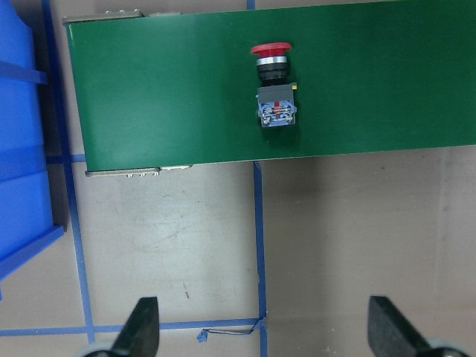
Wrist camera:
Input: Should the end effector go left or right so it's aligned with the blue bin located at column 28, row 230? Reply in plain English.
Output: Aligning the TCP with the blue bin located at column 28, row 230 requires a shift to the left.
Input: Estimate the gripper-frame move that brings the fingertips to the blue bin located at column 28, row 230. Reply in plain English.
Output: The fingertips will meet the blue bin located at column 28, row 230 after a gripper-frame move of 24.8 cm left, 2.3 cm down and 22.1 cm forward.
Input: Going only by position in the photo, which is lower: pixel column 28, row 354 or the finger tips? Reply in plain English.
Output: In the photo, pixel column 28, row 354 appears lower than the finger tips.
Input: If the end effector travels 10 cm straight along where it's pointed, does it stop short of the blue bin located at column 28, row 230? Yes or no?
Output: Yes
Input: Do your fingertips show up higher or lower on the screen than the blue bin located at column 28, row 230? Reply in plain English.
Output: The fingertips are lower in the camera image.
